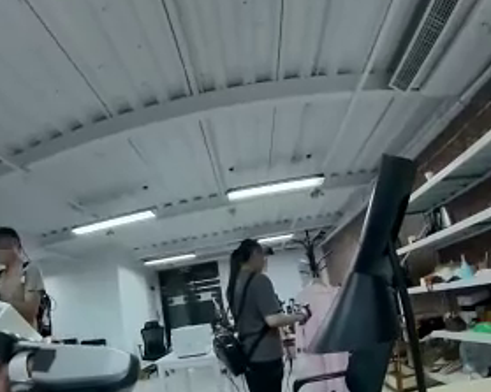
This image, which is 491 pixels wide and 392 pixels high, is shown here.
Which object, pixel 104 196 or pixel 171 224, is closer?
pixel 104 196

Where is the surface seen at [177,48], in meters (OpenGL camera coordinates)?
(-0.455, 1.066, -1.837)

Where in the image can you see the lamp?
(389,289)

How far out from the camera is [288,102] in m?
2.276

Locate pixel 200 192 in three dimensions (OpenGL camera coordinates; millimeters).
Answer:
(-663, 64, -3907)

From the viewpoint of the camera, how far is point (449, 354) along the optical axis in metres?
1.974

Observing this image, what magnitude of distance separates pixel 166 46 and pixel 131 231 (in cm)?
339.1

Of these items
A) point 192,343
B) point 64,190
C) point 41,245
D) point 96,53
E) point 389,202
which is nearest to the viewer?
point 389,202

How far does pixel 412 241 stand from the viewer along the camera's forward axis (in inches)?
98.54

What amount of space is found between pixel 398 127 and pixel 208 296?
3.949 meters

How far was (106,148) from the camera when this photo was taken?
2.556m

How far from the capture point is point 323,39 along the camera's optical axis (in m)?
1.966

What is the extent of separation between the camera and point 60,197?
10.128ft

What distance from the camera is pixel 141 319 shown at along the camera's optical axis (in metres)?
4.500

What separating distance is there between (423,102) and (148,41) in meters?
2.726

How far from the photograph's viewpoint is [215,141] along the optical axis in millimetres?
2936

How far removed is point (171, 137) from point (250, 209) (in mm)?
2258

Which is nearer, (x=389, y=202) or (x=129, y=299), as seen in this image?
(x=389, y=202)
